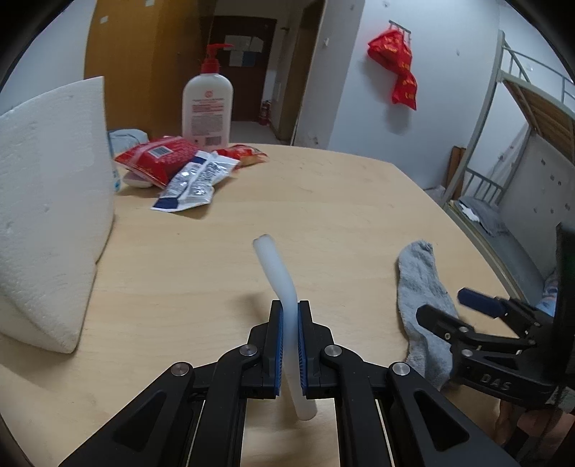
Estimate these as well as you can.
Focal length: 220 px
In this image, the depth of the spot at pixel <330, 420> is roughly 10.8 cm.
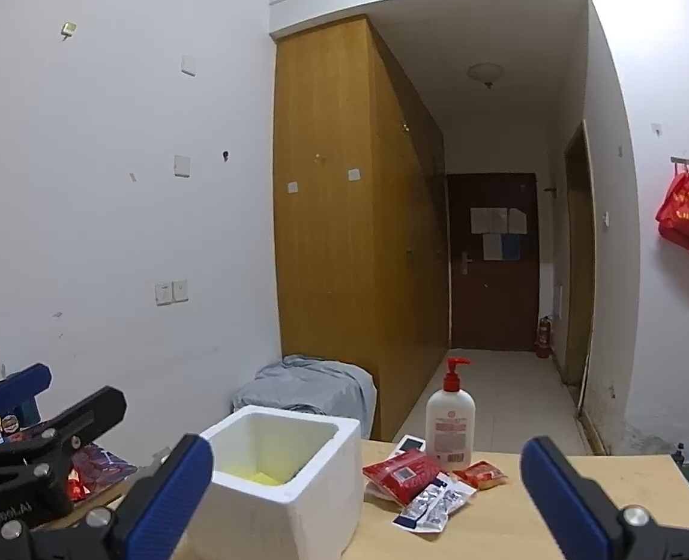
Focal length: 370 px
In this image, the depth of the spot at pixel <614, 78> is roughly 123.0 cm.
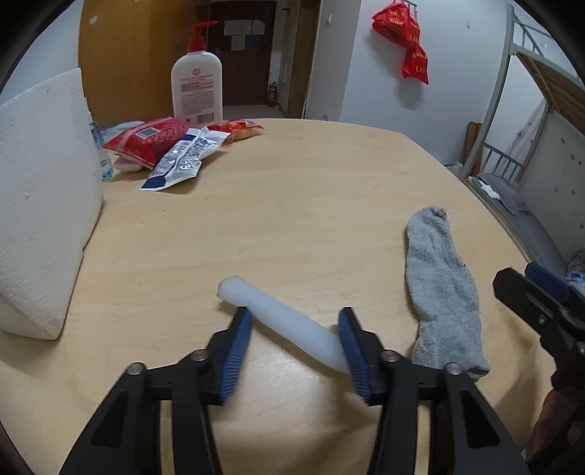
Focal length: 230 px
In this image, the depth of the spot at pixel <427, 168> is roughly 32.7 cm.
